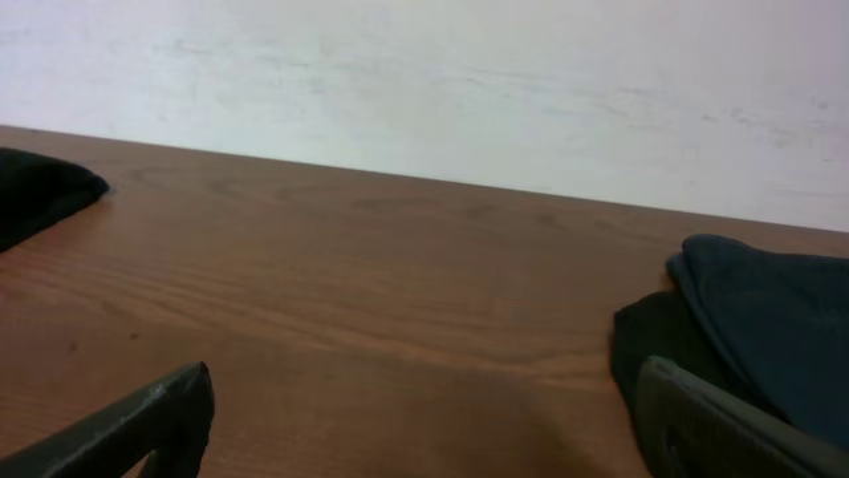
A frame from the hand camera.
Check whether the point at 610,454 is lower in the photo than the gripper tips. Yes.
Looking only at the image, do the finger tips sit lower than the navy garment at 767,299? Yes.
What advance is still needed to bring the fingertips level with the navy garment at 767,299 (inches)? Still 9.0 inches.
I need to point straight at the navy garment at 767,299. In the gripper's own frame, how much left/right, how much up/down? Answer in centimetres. Move the gripper 28.5 centimetres right and 12.2 centimetres down.
